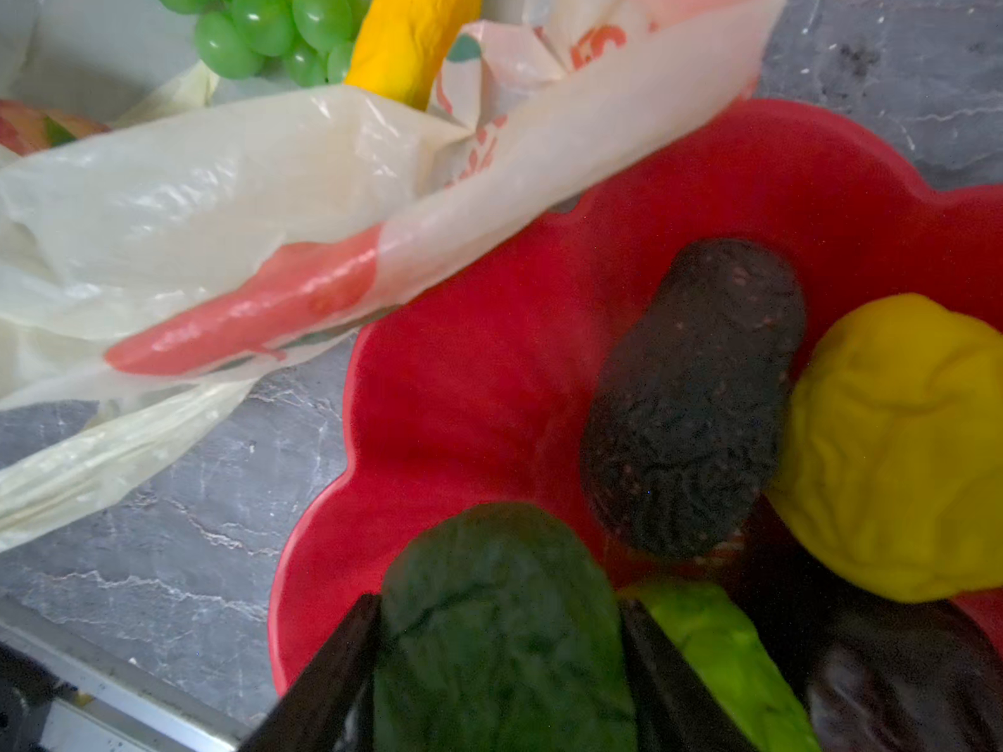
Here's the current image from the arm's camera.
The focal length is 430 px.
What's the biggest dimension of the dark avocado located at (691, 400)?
Roughly 8.0 cm.

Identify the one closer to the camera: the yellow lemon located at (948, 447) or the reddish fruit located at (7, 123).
The yellow lemon.

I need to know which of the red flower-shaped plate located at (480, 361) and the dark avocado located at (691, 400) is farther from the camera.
The red flower-shaped plate.

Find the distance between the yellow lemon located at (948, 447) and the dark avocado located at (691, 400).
Roughly 4.9 cm.

